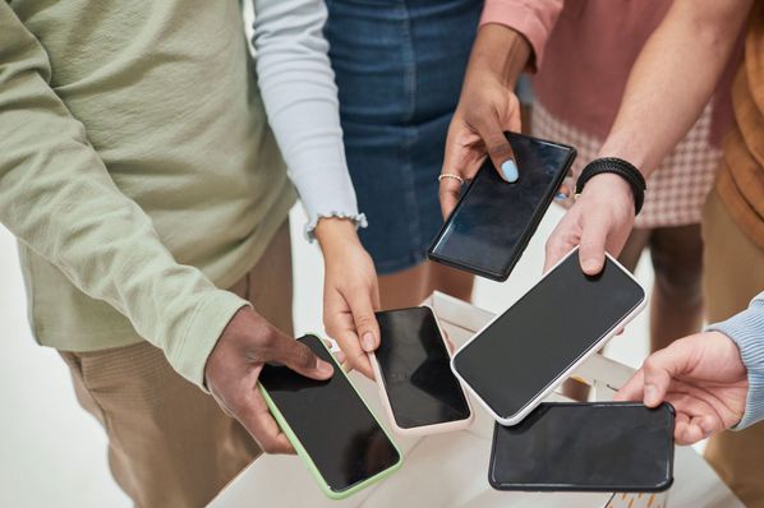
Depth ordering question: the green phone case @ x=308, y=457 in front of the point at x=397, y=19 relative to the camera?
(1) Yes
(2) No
1
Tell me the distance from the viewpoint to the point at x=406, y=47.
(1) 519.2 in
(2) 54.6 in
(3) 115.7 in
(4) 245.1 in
2
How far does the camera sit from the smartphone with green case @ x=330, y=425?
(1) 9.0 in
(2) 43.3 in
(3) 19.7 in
2
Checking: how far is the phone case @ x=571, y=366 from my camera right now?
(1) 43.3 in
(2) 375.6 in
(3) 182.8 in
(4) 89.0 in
1
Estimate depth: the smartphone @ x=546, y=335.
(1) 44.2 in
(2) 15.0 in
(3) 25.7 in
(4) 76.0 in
1
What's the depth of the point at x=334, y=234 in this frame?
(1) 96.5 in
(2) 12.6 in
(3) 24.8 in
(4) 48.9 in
4
